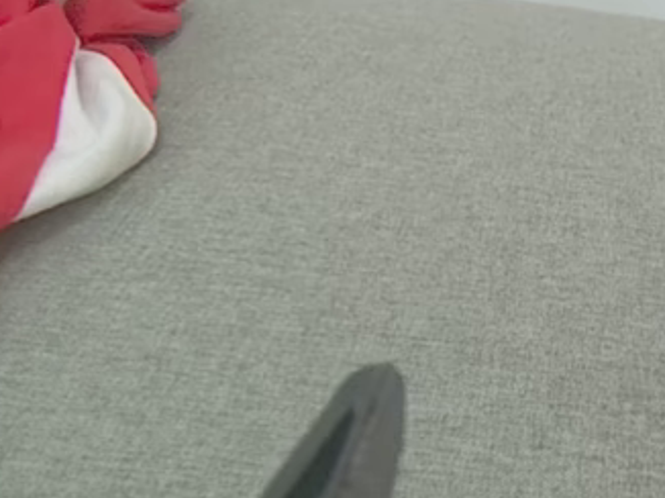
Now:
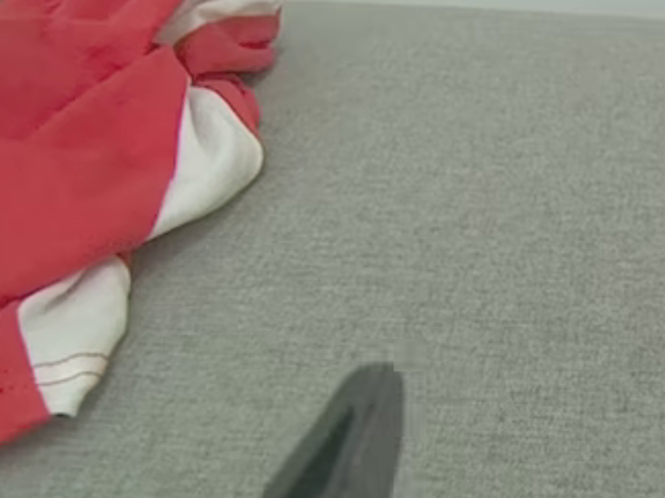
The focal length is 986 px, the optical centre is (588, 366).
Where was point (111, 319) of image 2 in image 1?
out of view
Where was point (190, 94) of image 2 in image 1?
[78, 58]
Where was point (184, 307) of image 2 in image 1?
[51, 300]
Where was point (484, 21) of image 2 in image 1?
[417, 1]
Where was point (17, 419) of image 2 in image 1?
out of view
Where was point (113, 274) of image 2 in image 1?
out of view
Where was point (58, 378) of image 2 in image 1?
out of view
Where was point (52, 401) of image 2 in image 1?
out of view
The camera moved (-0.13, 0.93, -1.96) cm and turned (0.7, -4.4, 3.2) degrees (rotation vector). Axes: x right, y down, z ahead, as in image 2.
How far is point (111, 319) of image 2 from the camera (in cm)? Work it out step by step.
In image 1: out of view, so can't triangulate
Depth ≈ 24.2 cm
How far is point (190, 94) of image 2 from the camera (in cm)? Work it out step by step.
In image 1: (78, 58)
Lens distortion: too large to triangulate
Depth ≈ 30.9 cm
